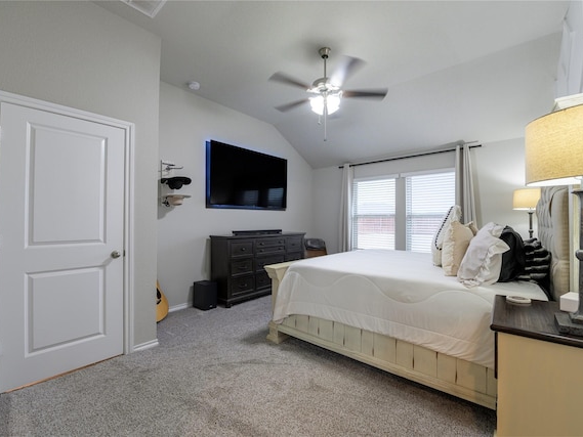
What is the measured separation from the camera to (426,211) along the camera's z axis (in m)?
4.56

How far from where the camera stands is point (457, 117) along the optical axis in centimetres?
375

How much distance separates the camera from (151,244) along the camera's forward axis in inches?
101

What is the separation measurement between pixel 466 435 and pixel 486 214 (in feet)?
11.3

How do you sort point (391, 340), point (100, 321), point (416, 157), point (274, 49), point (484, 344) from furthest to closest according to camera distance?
point (416, 157) → point (274, 49) → point (100, 321) → point (391, 340) → point (484, 344)

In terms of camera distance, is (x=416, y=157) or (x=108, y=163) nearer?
(x=108, y=163)

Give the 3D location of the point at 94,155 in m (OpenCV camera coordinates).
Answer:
(-1.57, -0.51, 2.23)

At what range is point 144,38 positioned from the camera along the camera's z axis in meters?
2.54

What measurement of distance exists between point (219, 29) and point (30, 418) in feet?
10.3

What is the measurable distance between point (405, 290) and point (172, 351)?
202cm

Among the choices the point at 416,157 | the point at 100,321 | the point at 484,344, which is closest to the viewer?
the point at 484,344

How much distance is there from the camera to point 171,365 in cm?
217

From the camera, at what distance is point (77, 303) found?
2160 mm

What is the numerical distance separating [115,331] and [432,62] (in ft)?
13.5

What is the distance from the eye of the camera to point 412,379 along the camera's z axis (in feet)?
5.89

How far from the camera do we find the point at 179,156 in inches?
146

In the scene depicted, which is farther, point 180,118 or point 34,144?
point 180,118

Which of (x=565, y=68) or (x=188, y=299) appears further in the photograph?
(x=188, y=299)

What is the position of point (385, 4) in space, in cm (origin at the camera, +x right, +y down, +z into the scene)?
(76, -172, 218)

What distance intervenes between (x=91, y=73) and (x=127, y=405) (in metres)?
2.44

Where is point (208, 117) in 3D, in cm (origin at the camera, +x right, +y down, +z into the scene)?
(-120, -148, 403)

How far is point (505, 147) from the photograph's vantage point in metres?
3.82

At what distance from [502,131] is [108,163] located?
4713 millimetres
